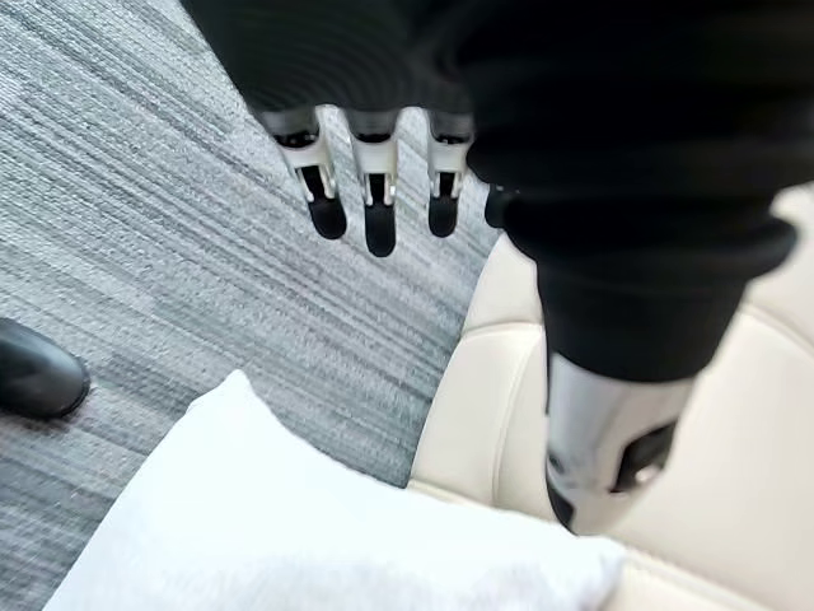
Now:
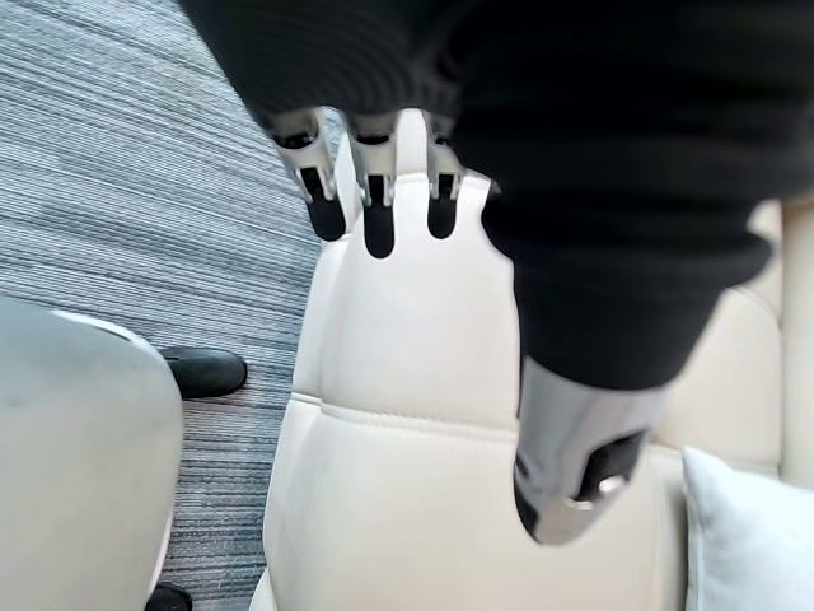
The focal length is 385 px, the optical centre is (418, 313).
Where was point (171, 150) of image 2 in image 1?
[278, 311]
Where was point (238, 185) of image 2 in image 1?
[334, 359]
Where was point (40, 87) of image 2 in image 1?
[164, 219]
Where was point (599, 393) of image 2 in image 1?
on the gripper
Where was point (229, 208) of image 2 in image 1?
[318, 384]
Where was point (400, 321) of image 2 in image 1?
out of view
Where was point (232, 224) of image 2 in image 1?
[315, 404]
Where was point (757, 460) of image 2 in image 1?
out of view
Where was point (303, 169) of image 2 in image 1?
on the gripper
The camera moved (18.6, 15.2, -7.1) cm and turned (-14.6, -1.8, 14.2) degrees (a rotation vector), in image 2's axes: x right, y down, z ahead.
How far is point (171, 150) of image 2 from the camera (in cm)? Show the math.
In image 1: (278, 311)
Lens distortion: small
Corrected for the turn = (278, 311) rotated by (14.6, 1.8, -14.2) degrees = (280, 246)
Disparity in x = 280 - 171 = 109 px
Pixels from centre = 280 - 418 = -138 px
Depth = (focal length × move right - pixels from centre × move ahead) / disparity = (385 × 18.6 - (-138) × (-7.1)) / 109 = (7161 - 979.8) / 109 = 6181.2 / 109 = 56.7 cm
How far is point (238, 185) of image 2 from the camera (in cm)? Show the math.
In image 1: (334, 359)
Lens distortion: small
Corrected for the turn = (334, 359) rotated by (14.6, 1.8, -14.2) degrees = (348, 279)
Disparity in x = 348 - 238 = 110 px
Pixels from centre = 348 - 418 = -70 px
Depth = (focal length × move right - pixels from centre × move ahead) / disparity = (385 × 18.6 - (-70) × (-7.1)) / 110 = (7161 - 497) / 110 = 6664 / 110 = 60.6 cm
